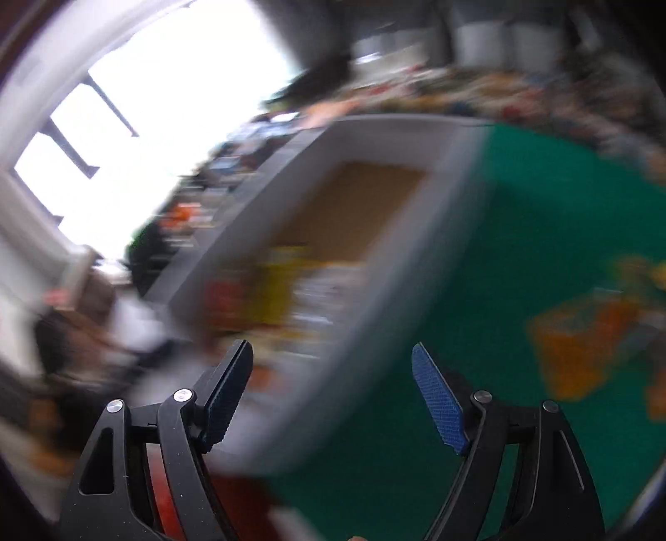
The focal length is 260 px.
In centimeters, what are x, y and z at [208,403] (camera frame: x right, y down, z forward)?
(-4.0, 4.3, 7.0)

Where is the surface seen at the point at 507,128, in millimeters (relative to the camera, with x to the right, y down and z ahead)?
(365, -298, 362)

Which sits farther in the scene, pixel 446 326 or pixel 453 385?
pixel 446 326

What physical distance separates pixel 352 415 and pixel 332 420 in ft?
0.075

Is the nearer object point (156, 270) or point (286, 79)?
point (156, 270)

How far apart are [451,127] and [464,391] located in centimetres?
33.2

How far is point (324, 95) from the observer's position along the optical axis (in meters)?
1.191

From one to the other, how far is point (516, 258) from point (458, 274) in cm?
7.8

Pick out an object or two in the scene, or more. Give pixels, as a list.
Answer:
- orange bag [583,346]
- bright window [167,104]

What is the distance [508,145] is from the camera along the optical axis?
0.337 m

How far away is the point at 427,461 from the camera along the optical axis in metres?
0.175

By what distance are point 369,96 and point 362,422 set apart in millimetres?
1150

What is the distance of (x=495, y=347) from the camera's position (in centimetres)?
20.5

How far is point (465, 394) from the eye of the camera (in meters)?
0.072

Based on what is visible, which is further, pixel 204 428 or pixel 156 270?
pixel 156 270

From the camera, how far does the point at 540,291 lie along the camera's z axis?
0.678ft

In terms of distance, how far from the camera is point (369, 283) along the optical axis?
210mm

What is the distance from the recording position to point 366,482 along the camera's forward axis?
0.185 m
